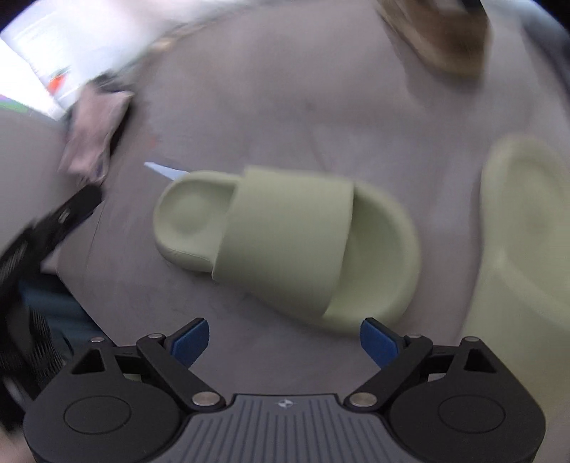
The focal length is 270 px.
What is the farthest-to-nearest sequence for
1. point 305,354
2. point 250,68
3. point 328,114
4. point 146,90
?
point 146,90, point 250,68, point 328,114, point 305,354

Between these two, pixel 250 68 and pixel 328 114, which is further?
pixel 250 68

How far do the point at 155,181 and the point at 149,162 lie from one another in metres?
0.046

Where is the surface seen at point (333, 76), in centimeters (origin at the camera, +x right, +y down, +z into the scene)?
(5.6, -21.2, 25.4)

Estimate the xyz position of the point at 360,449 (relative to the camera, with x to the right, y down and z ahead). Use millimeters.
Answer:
(15, 37, 41)

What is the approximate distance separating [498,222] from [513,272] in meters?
0.037

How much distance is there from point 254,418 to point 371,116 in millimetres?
268

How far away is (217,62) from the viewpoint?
340 millimetres

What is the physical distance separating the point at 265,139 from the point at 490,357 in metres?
0.276

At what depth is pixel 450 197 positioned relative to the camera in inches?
7.57

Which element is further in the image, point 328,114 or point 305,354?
point 328,114

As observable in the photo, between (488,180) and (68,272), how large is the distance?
0.633 meters

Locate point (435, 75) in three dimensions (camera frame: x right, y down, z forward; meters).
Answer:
(0.167, -0.203, 0.209)

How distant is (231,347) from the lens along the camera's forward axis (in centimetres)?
24.2

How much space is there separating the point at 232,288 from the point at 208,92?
0.288m

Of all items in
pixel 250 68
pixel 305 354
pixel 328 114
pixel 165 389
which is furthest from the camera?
pixel 250 68

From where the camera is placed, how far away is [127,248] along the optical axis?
326 millimetres

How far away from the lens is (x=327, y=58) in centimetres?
26.2

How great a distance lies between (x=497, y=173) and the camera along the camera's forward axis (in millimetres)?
151

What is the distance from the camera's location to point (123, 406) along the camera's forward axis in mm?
48

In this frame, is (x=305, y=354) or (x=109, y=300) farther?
(x=109, y=300)

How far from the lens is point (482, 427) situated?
0.038 m

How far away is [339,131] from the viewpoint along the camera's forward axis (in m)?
0.240
